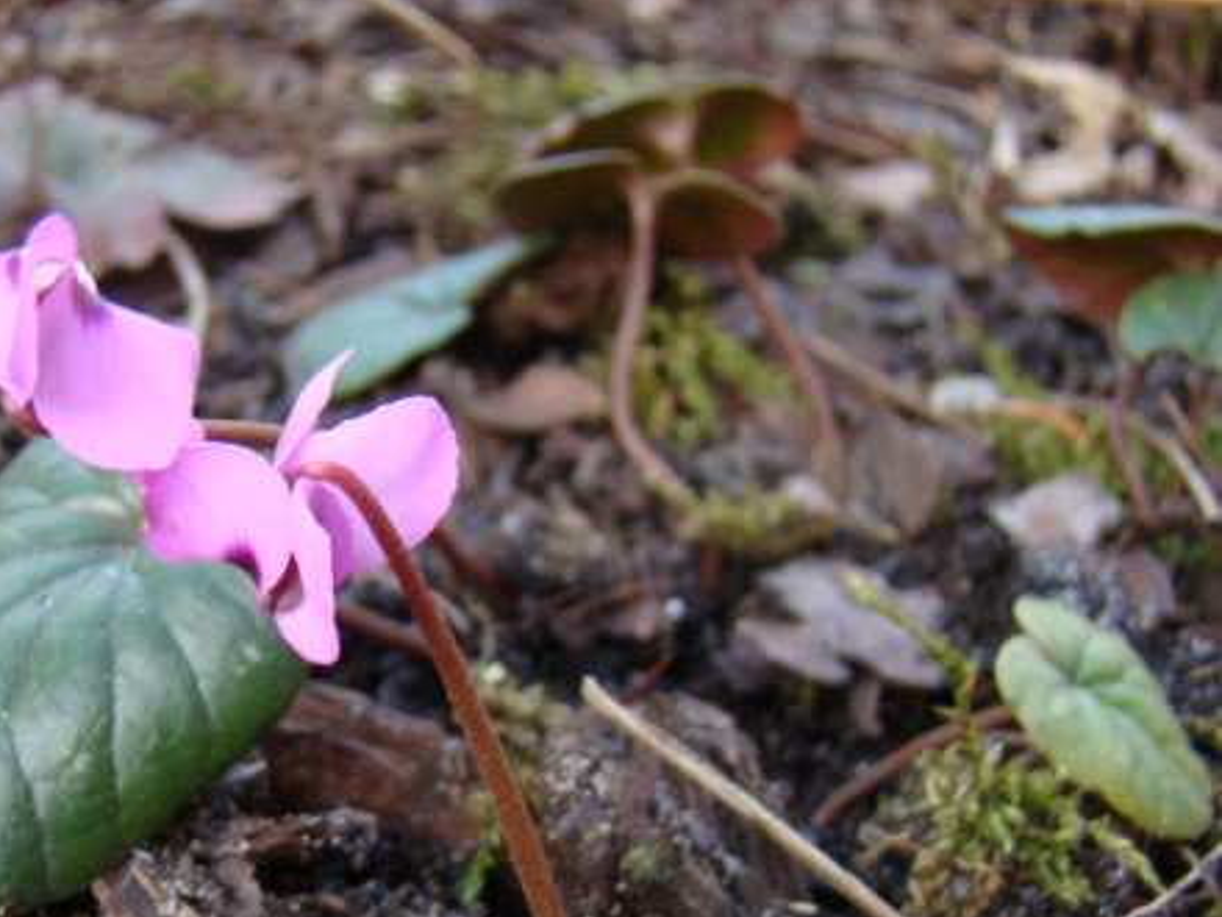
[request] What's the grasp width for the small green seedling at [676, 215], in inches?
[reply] 0.9 in
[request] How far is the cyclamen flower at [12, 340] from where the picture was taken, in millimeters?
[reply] 114 mm
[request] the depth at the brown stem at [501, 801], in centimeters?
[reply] 12.4 cm
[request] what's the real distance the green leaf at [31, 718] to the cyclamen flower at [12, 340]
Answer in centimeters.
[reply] 2.7 cm
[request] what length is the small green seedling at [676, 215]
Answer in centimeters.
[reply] 3.4 cm
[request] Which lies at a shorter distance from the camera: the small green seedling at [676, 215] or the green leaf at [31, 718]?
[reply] the green leaf
